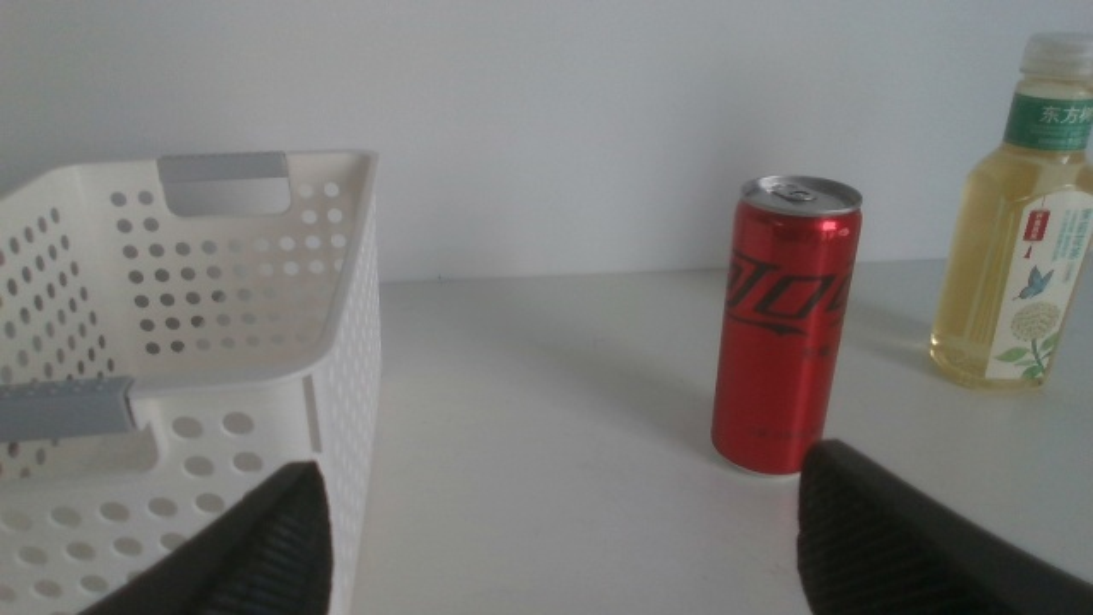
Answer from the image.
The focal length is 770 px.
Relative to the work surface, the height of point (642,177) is 0.09 m.
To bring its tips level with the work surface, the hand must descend 0.18 m.
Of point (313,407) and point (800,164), point (313,407) is higher.
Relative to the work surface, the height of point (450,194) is 0.08 m.
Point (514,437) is 0.00 m above the work surface.
